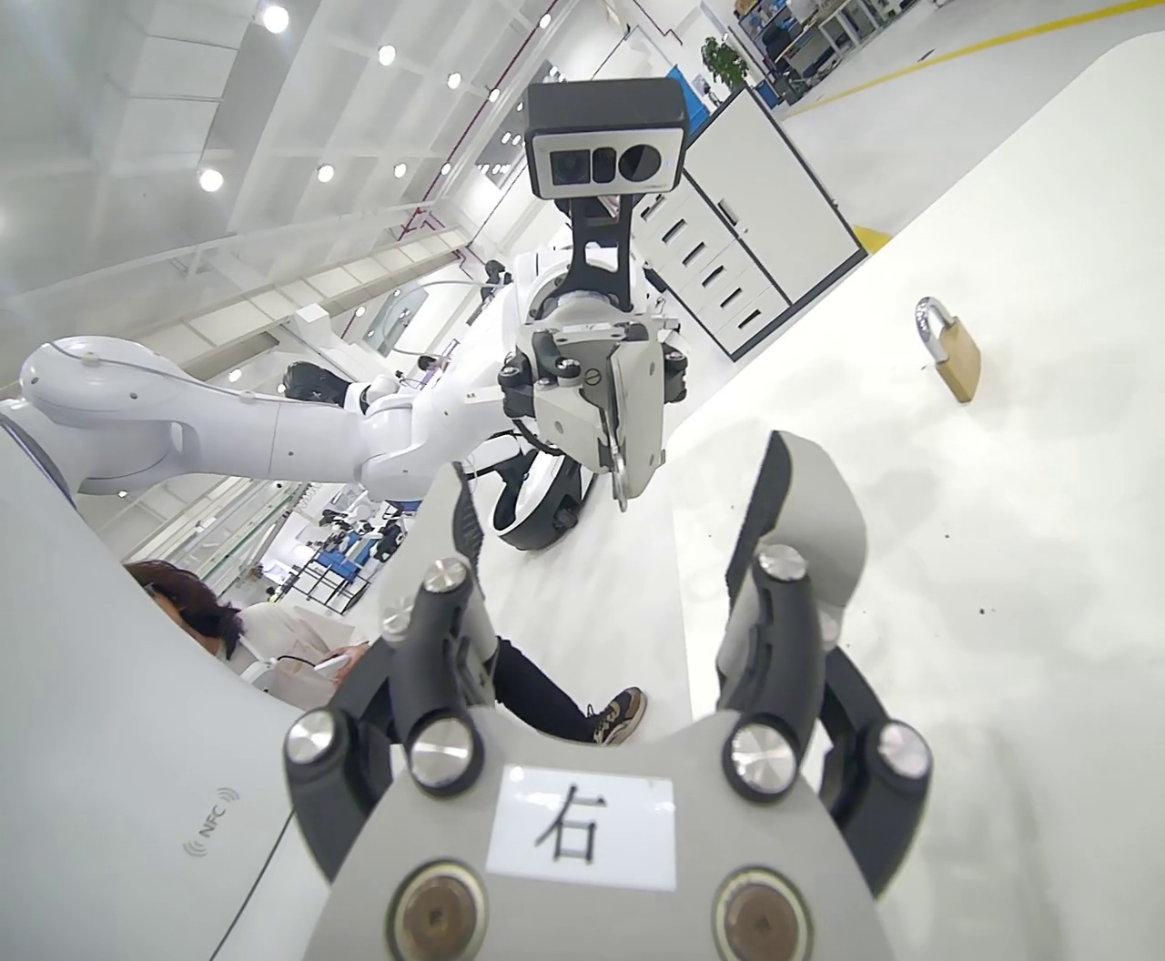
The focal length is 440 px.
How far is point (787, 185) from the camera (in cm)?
190.2
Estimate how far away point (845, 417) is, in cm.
33.6
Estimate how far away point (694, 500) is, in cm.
43.2
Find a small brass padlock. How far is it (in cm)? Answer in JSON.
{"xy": [960, 361], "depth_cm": 25.3}
